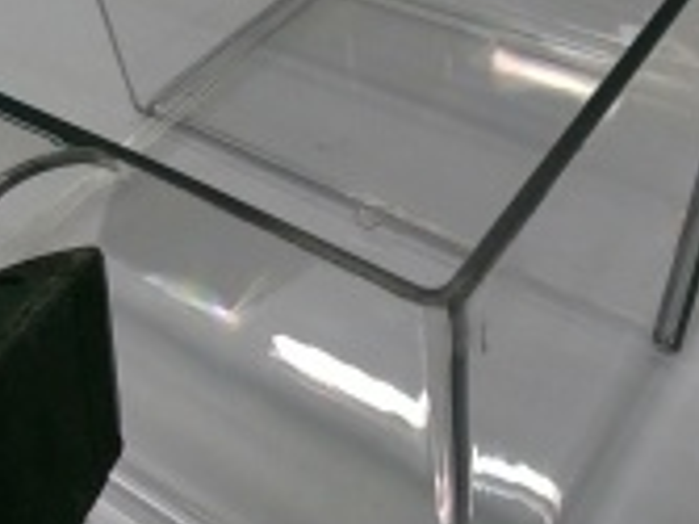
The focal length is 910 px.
* **distance camera to the spot at (424,270) (cm):** 21
* **camera range to the spot at (537,136) (cm):** 23
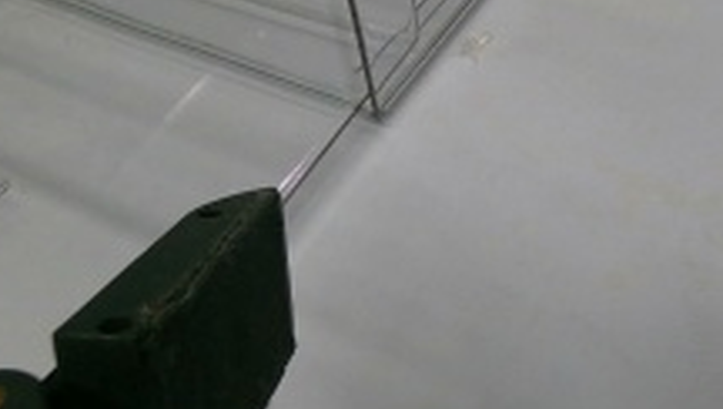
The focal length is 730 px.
* **distance camera to the spot at (440,296) (cm):** 15
* **camera range to the spot at (614,229) (cm):** 15
